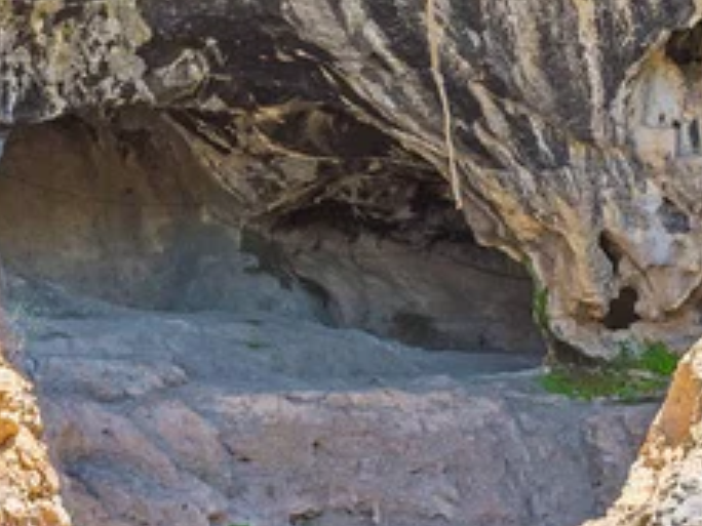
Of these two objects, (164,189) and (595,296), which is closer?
(595,296)

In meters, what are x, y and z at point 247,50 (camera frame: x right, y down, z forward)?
(-0.72, -1.48, 11.44)

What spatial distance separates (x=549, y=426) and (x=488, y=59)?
2321mm

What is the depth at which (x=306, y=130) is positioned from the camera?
498 inches

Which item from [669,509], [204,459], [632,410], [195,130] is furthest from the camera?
[195,130]

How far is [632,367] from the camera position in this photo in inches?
453

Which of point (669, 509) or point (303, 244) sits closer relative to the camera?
point (669, 509)

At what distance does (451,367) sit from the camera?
12237 millimetres

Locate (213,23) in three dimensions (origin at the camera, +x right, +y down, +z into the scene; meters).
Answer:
(-0.93, -1.63, 11.12)

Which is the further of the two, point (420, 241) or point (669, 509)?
point (420, 241)

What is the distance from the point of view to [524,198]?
11.3 meters

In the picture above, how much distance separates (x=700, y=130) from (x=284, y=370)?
9.85 feet

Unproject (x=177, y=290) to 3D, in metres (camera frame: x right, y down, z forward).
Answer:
(-1.41, 0.23, 13.32)

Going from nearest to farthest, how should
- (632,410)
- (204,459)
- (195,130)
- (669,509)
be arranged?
(669,509) < (204,459) < (632,410) < (195,130)

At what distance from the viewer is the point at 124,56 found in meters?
11.3

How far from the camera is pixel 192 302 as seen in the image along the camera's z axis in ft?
43.4

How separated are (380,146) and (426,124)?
1.67 metres

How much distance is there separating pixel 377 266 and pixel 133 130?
241cm

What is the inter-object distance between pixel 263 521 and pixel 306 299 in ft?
16.8

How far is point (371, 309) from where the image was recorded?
46.3ft

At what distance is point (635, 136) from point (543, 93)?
25.0 inches

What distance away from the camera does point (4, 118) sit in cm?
1135

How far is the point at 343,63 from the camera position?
11177mm
